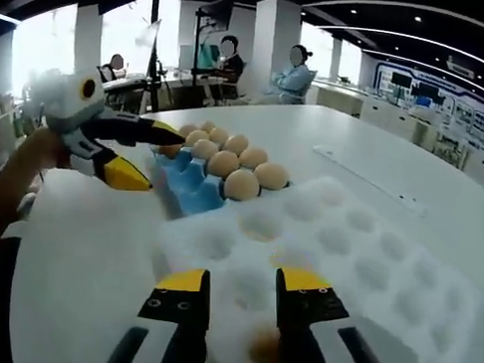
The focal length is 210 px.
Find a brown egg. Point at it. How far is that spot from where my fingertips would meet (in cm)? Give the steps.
Where the fingertips would meet: pixel (260, 257), depth ≈ 12.8 cm
Brown egg: pixel (273, 176), depth ≈ 25.3 cm
Forward = object depth − fingertip depth = 25.3 − 12.8 = 12.5 cm
Right of the fingertips ≈ 2.6 cm
Down from the fingertips ≈ -4.9 cm
Distance = √(forward² + right² + down²) = √(12.5² + 2.6² + (-4.9)²) = 13.7 cm
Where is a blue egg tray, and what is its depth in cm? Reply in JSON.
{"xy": [197, 191], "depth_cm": 24.7}
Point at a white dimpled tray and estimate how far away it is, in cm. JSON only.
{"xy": [313, 226], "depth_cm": 19.9}
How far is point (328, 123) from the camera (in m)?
0.72
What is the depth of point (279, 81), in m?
2.10
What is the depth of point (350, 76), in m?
6.10
